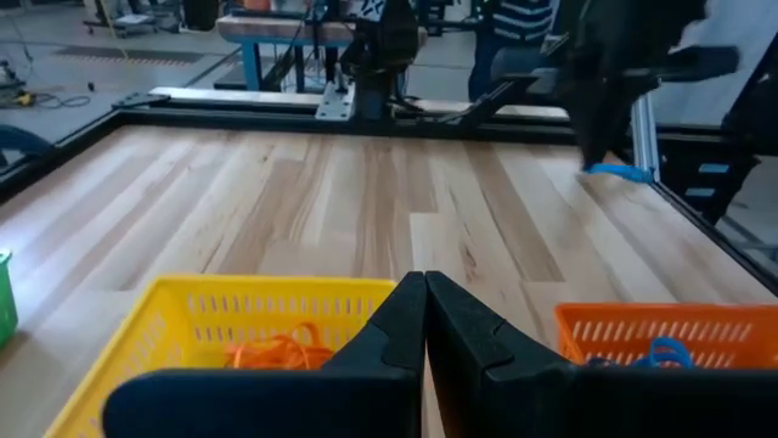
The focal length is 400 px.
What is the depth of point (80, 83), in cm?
331.1
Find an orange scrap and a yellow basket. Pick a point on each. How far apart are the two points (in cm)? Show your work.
Orange scrap: pixel (280, 353), depth ≈ 22.7 cm
Yellow basket: pixel (198, 314), depth ≈ 24.7 cm
Difference across the image ≈ 6.0 cm
Depth difference = 24.7 - 22.7 = 2.0 cm
Total distance = sqrt(difference across the image^2 + depth difference^2) = sqrt(6.0^2 + 2.0^2) = 6.3 cm
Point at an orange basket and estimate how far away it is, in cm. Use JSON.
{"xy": [727, 333], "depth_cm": 24.8}
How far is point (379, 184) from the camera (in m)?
0.466
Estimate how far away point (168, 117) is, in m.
0.571
